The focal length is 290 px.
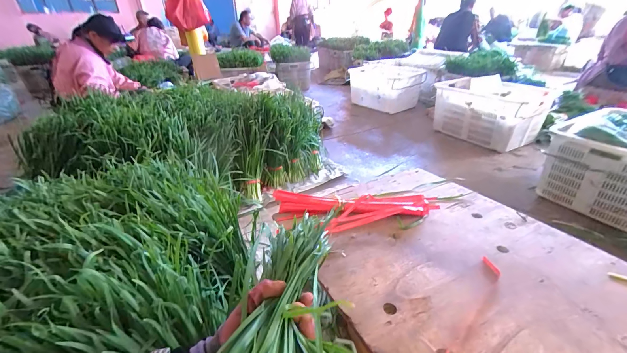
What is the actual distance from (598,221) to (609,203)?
8.9cm

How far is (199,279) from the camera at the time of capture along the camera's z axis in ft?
2.094

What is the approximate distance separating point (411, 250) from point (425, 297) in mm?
113

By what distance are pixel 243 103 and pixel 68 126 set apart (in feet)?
2.613

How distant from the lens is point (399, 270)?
540 millimetres

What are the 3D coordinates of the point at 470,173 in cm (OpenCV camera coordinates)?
(100.2, -1.9, 182.4)

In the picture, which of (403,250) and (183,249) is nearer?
(403,250)

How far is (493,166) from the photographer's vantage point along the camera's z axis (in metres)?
1.841

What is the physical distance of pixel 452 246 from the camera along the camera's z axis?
1.941ft

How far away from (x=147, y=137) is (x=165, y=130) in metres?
0.076

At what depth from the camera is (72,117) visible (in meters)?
1.350

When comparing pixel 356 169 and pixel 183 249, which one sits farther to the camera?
pixel 356 169

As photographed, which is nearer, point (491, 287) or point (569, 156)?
point (491, 287)

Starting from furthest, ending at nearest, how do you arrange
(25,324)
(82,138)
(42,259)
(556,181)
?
1. (556,181)
2. (82,138)
3. (42,259)
4. (25,324)

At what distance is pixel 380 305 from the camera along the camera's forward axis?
47.7 centimetres

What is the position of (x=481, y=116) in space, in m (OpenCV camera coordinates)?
(1.172, -0.417, 1.989)

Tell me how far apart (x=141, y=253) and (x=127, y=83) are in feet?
7.664

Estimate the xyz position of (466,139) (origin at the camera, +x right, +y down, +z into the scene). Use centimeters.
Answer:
(112.1, -26.8, 208.8)

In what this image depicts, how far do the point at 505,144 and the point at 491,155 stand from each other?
0.108m

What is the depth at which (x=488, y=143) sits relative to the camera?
196.5cm

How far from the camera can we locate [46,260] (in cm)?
56.6

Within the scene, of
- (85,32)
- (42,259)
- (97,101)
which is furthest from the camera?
(85,32)

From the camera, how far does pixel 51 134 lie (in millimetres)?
1299
